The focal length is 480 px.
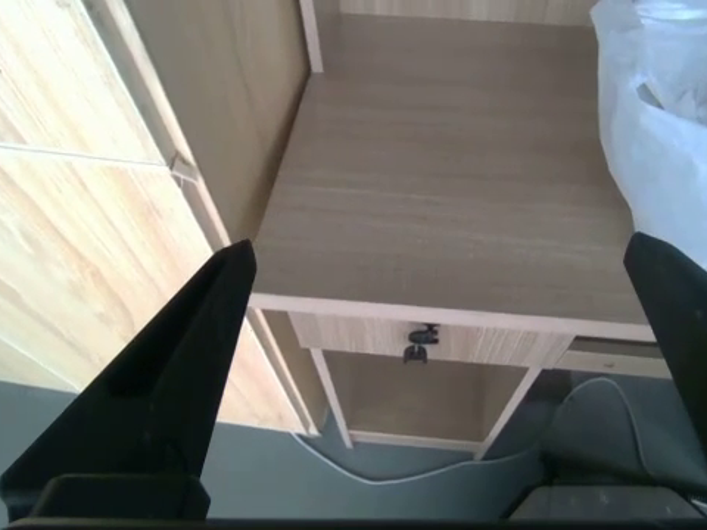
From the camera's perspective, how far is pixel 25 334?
0.80 meters

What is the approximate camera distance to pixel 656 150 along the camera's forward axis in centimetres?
33.3

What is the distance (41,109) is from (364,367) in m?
0.78

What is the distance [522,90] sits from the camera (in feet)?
1.97

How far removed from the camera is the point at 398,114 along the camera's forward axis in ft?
1.91

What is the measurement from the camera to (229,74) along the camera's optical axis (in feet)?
1.46

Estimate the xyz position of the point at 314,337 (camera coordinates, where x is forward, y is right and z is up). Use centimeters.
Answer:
(55.4, -4.2, -8.3)

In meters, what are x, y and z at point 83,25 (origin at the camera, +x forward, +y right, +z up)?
(0.297, -0.155, 0.138)

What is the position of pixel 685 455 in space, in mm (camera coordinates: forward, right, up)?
(990, 724, -416)

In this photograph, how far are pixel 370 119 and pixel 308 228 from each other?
175 mm

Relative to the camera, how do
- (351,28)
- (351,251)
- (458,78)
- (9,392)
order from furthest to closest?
1. (9,392)
2. (351,28)
3. (458,78)
4. (351,251)

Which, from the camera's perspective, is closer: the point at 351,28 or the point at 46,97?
the point at 46,97

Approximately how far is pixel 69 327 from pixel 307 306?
45.6 centimetres

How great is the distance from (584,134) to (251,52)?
376 mm

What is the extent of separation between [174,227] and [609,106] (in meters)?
0.38

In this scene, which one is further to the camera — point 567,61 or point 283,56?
point 567,61

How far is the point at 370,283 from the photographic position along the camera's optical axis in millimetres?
447

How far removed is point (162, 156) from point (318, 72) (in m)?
0.32

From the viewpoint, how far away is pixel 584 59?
636 mm

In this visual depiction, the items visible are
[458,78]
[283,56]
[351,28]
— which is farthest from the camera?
[351,28]

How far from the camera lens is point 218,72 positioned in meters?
0.42

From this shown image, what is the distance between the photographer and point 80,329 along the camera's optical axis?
2.375 ft

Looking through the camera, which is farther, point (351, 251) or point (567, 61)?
point (567, 61)
